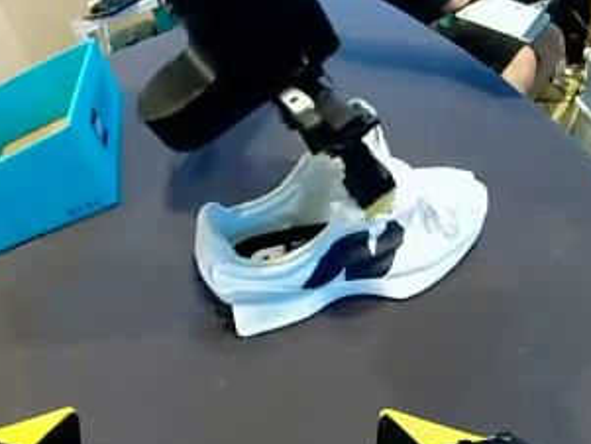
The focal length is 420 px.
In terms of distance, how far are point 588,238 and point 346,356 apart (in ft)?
1.022

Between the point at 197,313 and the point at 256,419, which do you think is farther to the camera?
the point at 197,313

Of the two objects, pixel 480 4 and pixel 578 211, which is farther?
pixel 480 4

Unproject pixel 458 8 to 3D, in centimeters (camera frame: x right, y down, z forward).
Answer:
(60.3, -75.9, 126.4)

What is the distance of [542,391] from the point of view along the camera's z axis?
29.3 centimetres

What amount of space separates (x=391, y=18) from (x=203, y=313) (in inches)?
29.92

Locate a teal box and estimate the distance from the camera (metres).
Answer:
[28, 162], 0.436 metres

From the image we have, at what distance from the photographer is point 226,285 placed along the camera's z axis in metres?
0.332

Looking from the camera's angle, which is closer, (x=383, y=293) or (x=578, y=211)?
(x=383, y=293)

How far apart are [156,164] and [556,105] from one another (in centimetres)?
215.8

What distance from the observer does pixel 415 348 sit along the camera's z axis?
0.344 meters

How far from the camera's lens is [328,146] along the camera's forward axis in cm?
26.9

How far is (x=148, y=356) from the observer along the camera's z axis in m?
0.371

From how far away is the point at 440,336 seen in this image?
347mm

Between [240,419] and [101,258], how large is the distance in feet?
0.904

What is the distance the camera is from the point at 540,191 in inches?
17.40

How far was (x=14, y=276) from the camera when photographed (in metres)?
0.474

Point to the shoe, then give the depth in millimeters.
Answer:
[344, 240], 332 millimeters

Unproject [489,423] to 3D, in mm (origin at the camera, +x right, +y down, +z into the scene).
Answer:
(166, 158, 286)
